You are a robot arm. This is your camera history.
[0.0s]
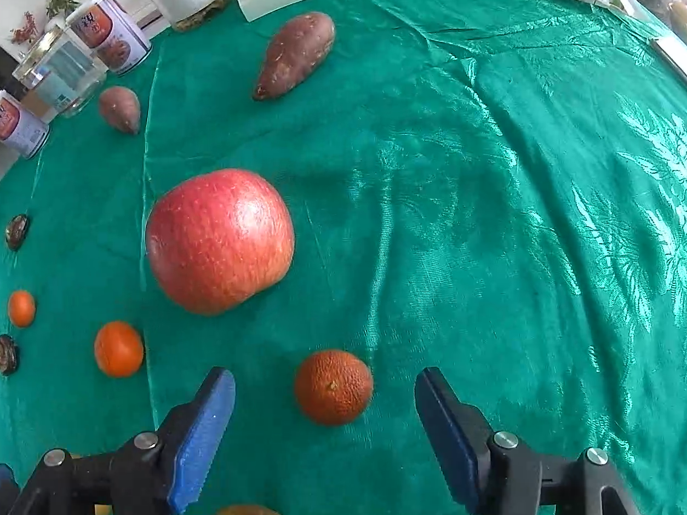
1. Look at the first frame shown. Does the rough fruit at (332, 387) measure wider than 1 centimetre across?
yes
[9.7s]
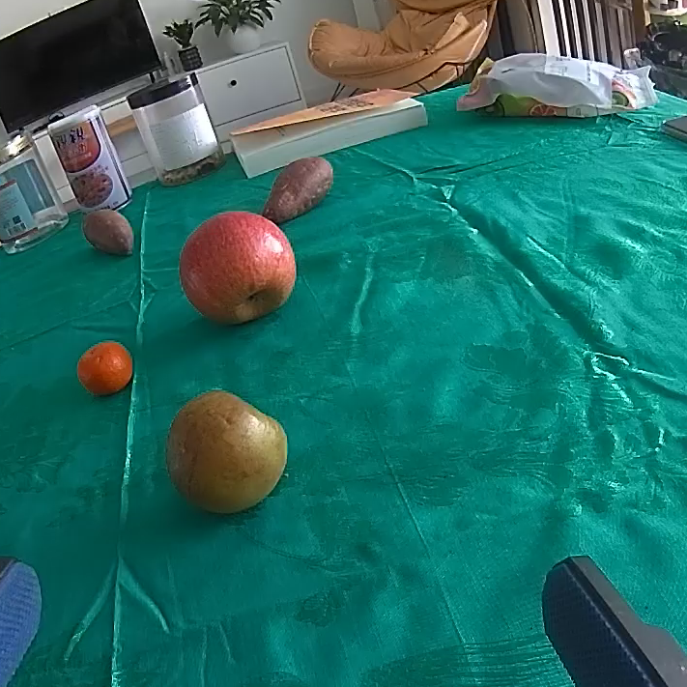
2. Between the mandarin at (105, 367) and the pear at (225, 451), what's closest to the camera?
pear
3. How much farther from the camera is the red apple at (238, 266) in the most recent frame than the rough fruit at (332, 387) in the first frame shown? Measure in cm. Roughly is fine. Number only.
20
